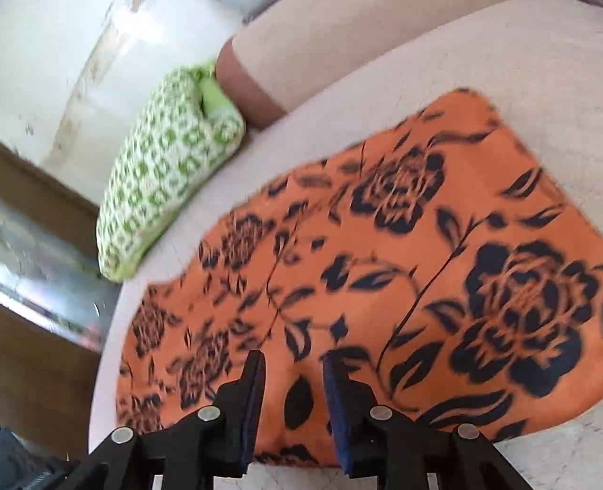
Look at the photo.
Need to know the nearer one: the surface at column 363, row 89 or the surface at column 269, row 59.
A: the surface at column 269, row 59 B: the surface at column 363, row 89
B

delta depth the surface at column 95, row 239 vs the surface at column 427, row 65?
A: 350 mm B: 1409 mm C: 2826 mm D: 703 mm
D

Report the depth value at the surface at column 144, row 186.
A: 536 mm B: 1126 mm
A

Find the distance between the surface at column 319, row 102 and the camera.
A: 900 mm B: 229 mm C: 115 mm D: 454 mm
D

